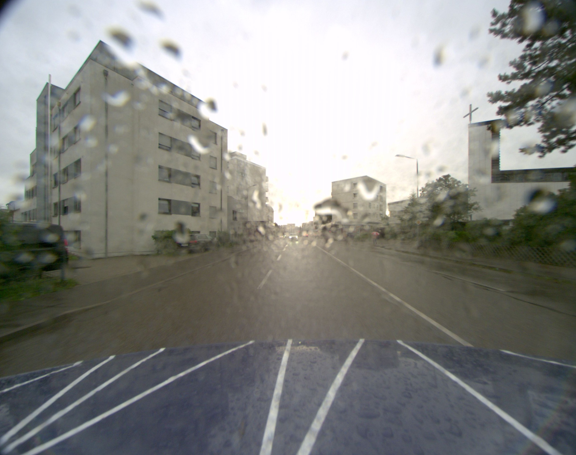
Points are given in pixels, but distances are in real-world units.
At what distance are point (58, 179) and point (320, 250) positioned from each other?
26.5 m

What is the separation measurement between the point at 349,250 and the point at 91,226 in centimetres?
1984

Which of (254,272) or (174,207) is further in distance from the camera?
(174,207)

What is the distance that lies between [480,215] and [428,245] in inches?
847

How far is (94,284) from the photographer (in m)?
7.04

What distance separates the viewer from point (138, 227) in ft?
56.3

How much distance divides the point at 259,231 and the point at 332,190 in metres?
31.4

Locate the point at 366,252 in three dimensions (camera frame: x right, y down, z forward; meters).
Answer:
(6.23, 2.00, 16.76)

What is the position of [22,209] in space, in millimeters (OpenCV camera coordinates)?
(-46238, -2975, 37823)

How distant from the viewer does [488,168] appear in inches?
1207

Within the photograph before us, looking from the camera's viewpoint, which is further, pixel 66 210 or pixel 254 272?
pixel 66 210

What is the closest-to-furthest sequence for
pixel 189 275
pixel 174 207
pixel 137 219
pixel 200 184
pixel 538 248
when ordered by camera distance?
pixel 189 275 → pixel 538 248 → pixel 137 219 → pixel 174 207 → pixel 200 184

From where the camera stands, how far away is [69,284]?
6.47 meters

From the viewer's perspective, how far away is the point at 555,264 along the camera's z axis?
8.90m

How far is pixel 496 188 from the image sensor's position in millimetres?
30024

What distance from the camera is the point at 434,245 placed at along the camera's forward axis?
675 inches

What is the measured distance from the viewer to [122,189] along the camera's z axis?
56.4ft

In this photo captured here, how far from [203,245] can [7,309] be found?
1182cm

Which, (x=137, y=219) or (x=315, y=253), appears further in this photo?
(x=137, y=219)

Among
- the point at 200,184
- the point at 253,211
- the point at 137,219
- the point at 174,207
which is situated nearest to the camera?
the point at 137,219

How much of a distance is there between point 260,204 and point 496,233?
45223mm

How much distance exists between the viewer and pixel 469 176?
3207 centimetres

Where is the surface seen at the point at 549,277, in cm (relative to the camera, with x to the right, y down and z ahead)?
(930, 179, 739)
